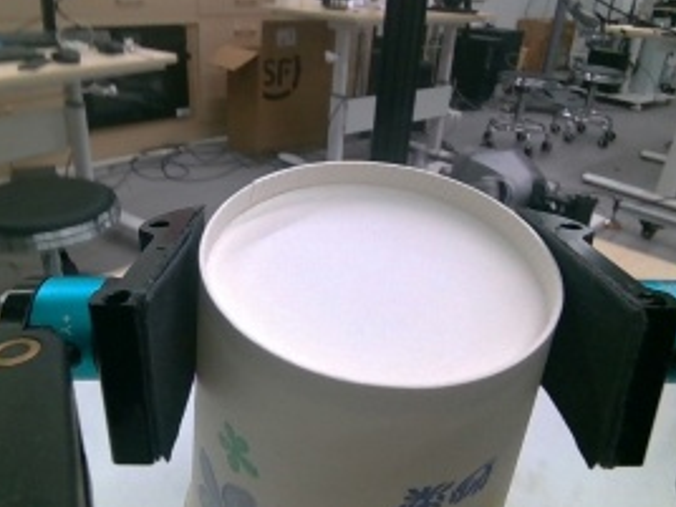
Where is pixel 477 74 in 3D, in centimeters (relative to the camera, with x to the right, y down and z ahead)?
(104.3, -134.1, 411.9)

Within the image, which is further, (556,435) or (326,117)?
(326,117)

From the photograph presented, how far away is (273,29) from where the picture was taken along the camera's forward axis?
2.47m

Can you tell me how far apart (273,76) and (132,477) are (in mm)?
2474

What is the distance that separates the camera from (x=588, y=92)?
13.459ft

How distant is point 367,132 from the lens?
2633 millimetres

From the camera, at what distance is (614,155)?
3247mm

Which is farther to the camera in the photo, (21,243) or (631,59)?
(631,59)

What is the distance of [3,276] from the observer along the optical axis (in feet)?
5.36

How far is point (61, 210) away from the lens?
3.625 feet

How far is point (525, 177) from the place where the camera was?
2.06 metres

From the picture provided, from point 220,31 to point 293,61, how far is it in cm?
49.4

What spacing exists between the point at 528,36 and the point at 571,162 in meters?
2.25

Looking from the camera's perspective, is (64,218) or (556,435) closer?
(556,435)

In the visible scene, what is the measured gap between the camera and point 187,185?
2.40 metres

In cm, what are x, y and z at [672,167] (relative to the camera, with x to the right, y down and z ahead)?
(146.8, -37.8, 246.3)

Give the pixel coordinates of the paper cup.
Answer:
(369, 319)

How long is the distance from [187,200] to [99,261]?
567mm
